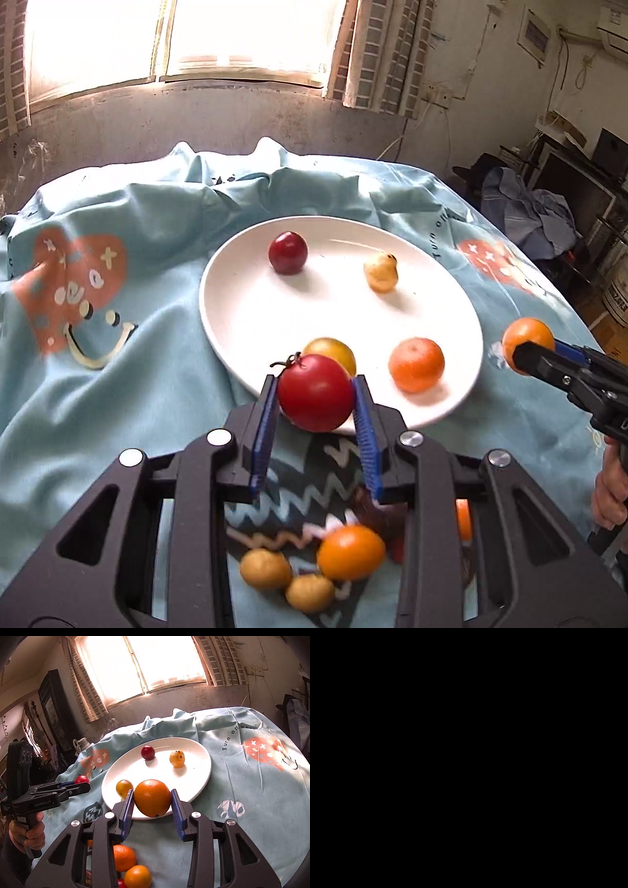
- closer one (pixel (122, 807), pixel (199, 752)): pixel (122, 807)
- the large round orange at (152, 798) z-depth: 10.2 centimetres
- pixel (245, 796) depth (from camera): 14.4 centimetres
